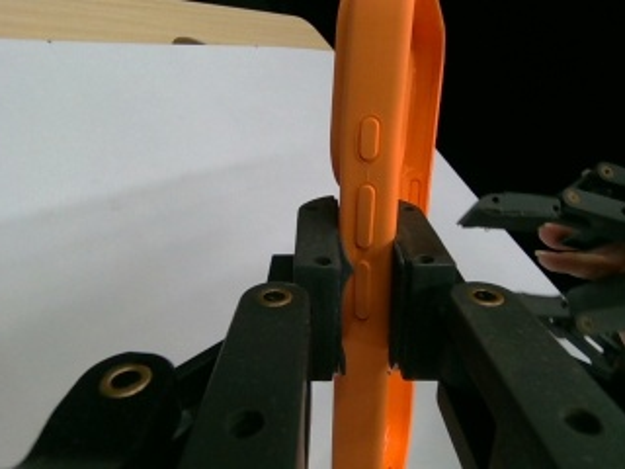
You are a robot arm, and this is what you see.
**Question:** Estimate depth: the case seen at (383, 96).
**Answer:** 7.9 cm

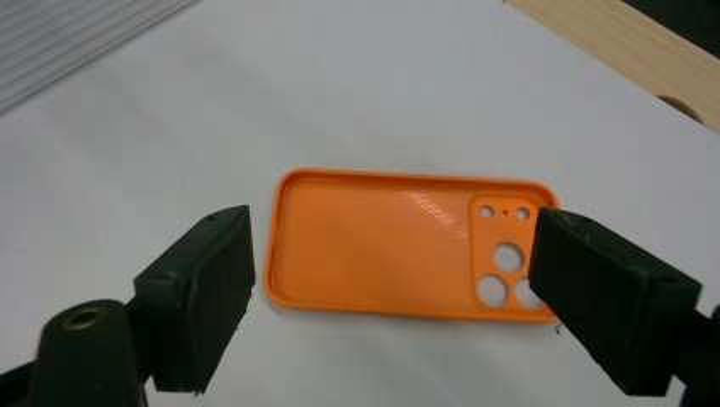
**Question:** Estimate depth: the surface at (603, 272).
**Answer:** 7.1 cm

